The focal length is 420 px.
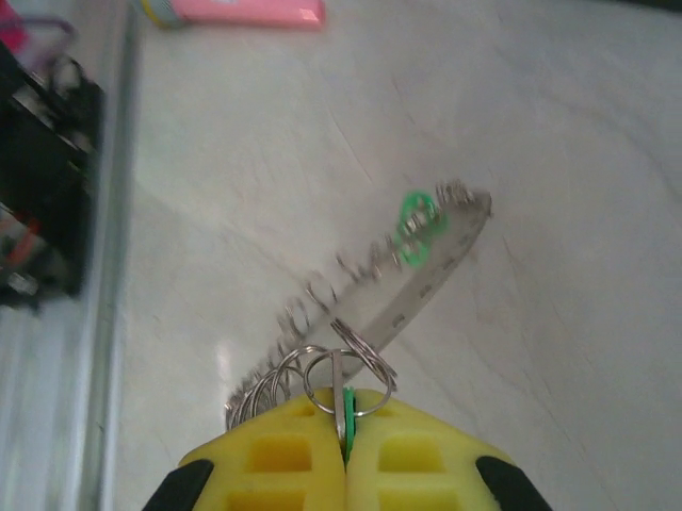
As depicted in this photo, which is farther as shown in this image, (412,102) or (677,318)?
(412,102)

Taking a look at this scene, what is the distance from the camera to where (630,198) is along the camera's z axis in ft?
0.827

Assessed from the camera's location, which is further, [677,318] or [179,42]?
[179,42]

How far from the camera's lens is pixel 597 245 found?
0.799 ft

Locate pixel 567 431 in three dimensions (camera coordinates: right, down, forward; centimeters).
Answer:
(11.6, 8.8, 20.7)

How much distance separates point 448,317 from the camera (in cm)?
24.0

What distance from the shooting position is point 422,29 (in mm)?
339

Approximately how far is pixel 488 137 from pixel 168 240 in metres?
0.232

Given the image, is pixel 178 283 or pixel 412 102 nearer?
pixel 178 283

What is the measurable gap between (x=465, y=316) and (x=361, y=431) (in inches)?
7.10

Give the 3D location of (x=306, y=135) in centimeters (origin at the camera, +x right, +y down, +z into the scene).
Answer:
(-2.2, -9.0, 31.1)

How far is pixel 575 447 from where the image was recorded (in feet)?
0.670

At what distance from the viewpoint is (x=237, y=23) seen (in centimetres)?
37.7

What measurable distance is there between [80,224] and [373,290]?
0.218 meters

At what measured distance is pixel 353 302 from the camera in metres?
0.252

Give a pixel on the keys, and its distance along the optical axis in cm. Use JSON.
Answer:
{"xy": [415, 228], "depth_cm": 26.6}

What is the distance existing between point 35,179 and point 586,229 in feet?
1.159

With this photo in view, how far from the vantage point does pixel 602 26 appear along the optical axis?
31.1 cm
